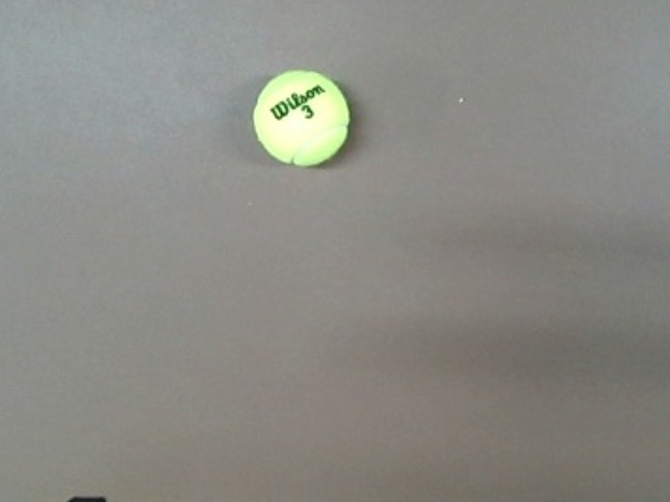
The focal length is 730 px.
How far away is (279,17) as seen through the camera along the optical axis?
0.56 meters

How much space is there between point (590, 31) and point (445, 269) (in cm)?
21.7

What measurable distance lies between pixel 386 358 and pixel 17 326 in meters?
0.30

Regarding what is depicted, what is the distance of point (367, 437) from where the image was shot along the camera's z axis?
0.61m

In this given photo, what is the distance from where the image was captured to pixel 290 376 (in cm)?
60.7

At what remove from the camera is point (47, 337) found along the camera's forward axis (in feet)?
2.00

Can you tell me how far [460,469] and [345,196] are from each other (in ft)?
0.83

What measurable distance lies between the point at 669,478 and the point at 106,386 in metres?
0.48

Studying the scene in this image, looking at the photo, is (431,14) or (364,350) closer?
(431,14)

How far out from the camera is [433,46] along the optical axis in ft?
1.85

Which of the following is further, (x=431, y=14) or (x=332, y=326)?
(x=332, y=326)

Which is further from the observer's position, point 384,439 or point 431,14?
point 384,439

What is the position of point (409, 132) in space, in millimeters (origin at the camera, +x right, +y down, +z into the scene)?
(59, -93, 573)

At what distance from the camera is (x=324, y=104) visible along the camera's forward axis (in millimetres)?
518

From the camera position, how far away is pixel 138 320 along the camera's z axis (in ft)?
1.98

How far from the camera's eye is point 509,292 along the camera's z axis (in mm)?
589

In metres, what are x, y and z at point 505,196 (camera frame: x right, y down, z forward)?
(0.136, -0.043, 0.578)

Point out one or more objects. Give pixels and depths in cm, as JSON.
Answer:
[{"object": "tennis ball", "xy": [303, 121], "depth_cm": 51.5}]
